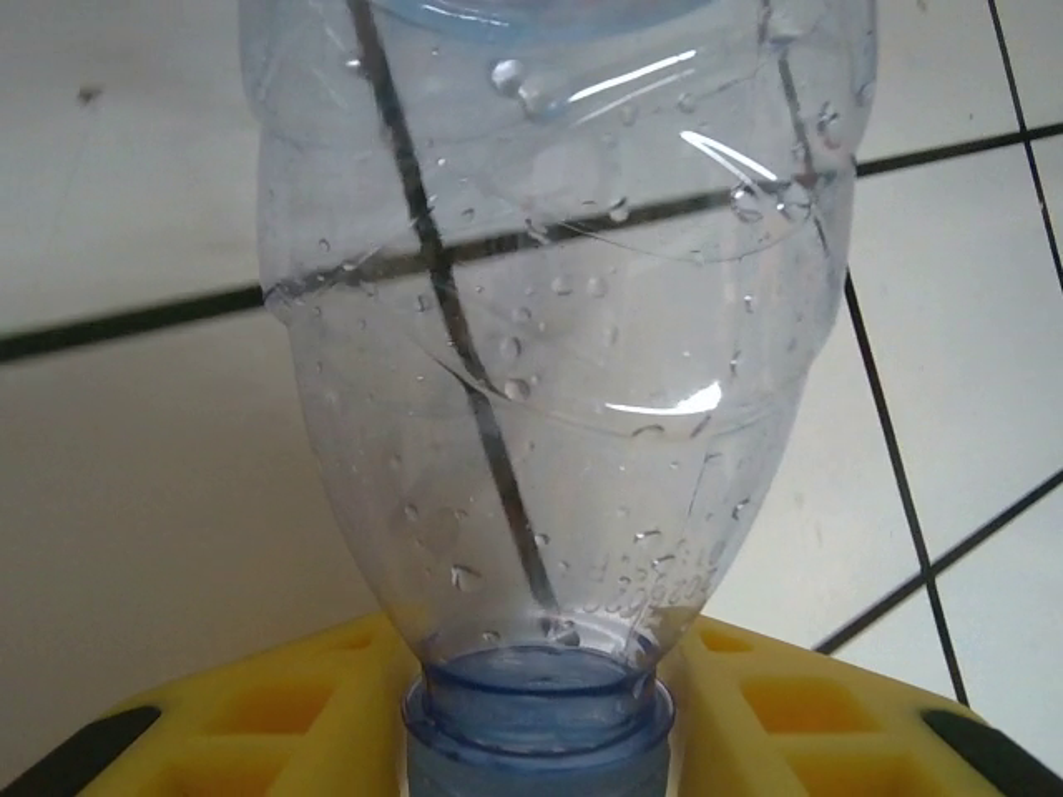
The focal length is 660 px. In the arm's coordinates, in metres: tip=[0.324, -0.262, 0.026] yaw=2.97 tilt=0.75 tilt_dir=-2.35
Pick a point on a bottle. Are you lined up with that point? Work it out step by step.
Bottle: pixel (548, 266)
Going straight down, the gripper lands at: (538, 641)
Error right in the image ≈ 0.015 m
Error up in the image ≈ 0.066 m
Image right, in the arm's axes = (cos(yaw), sin(yaw)) = (cos(2.97), sin(2.97)) = (-0.985, 0.171)
Image up, in the arm's axes = (-sin(yaw), cos(yaw)) = (-0.171, -0.985)
Move = error right × image right + error up × image up = 0.015 × (-0.985, 0.171) + 0.066 × (-0.171, -0.985) = (-0.026, -0.062) m
New position = tip + move = (0.324, -0.262) + (-0.026, -0.062) = (0.298, -0.324) m
Length of the move = √((-0.026)² + (-0.062)²) = 0.067 m
Lined up (within 0.02 m)? 0.067 ≥ 0.02, so no
